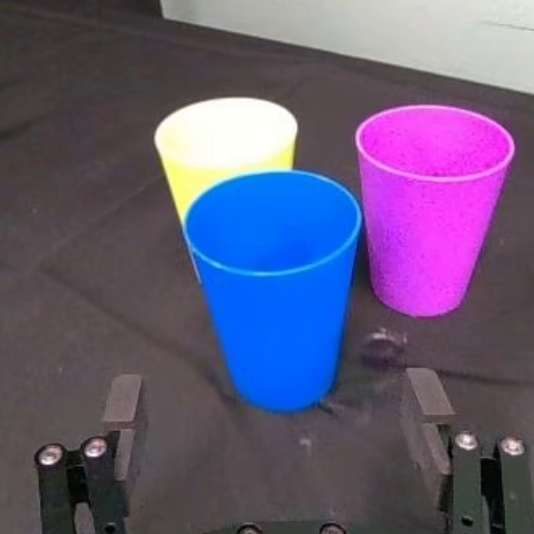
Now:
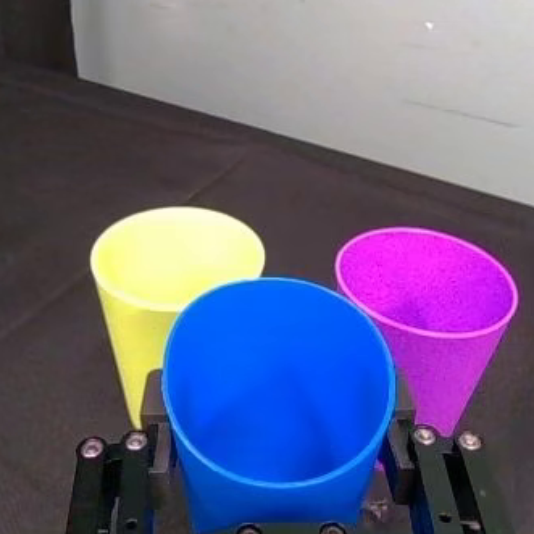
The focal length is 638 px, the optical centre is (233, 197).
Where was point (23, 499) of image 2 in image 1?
[114, 329]
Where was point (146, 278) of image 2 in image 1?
[206, 158]
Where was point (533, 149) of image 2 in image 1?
out of view
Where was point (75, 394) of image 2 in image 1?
[154, 260]
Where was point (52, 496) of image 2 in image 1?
[136, 327]
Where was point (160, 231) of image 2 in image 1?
[216, 118]
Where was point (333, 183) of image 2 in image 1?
[391, 93]
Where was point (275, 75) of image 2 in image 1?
[350, 6]
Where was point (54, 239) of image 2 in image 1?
[139, 148]
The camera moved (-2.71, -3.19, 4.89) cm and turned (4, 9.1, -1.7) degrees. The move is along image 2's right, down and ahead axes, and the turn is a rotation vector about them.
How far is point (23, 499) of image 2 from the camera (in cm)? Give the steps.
In image 1: (114, 329)
Lens distortion: small
Without the rotation = (114, 329) rotated by (-4, -9.1, 1.7) degrees = (-3, 378)
Parallax in y = 378 - 499 = -121 px
Pixels from centre = 378 - 197 = 181 px
Depth = (focal length * move down - pixels from centre * move ahead) / parallax = (638 * (-3.19) - 181 * 4.89) / (-121) = (-2035.22 - 885.09) / (-121) = -2920.31 / (-121) = 24.1 cm
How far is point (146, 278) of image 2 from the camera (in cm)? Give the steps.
In image 1: (206, 158)
Lens distortion: small
Without the rotation = (206, 158) rotated by (-4, -9.1, 1.7) degrees = (104, 200)
Parallax in y = 200 - 278 = -78 px
Pixels from centre = 200 - 197 = 3 px
Depth = (focal length * move down - pixels from centre * move ahead) / parallax = (638 * (-3.19) - 3 * 4.89) / (-78) = (-2035.22 - 14.67) / (-78) = -2049.89 / (-78) = 26.3 cm
